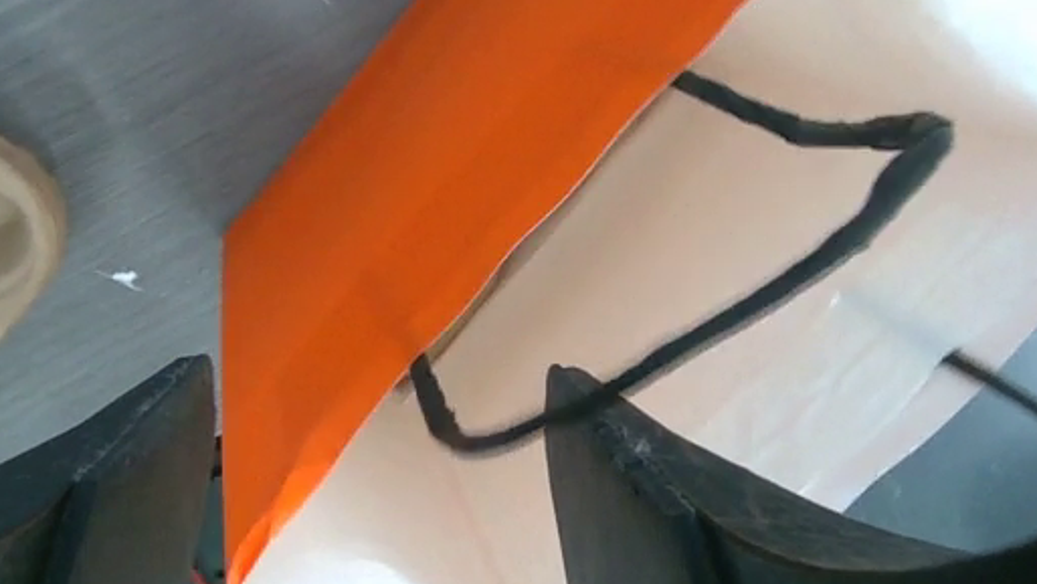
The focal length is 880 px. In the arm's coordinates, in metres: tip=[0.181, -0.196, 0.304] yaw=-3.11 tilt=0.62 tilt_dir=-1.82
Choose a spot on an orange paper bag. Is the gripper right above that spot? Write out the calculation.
Orange paper bag: at (520, 211)
Spot straight below the gripper: (270, 146)
Error right in the picture ≈ 0.036 m
Error up in the picture ≈ 0.021 m (measured parallel to the ground, though from here the point appears below the landing spot)
Picture right, in the arm's axes = (cos(yaw), sin(yaw)) = (cos(-3.11), sin(-3.11)) = (-1.000, -0.032)
Picture up, in the arm's axes = (-sin(yaw), cos(yaw)) = (0.032, -1.000)
Move = error right · picture right + error up · picture up = 0.036 · (-1.000, -0.032) + 0.021 · (0.032, -1.000) = (-0.035, -0.022) m
Goal = tip + move = (0.181, -0.196) + (-0.035, -0.022) = (0.146, -0.218) m
Distance to move = √((-0.035)² + (-0.022)²) = 0.041 m
Lined up (within 0.02 m)? 0.041 ≥ 0.02, so no
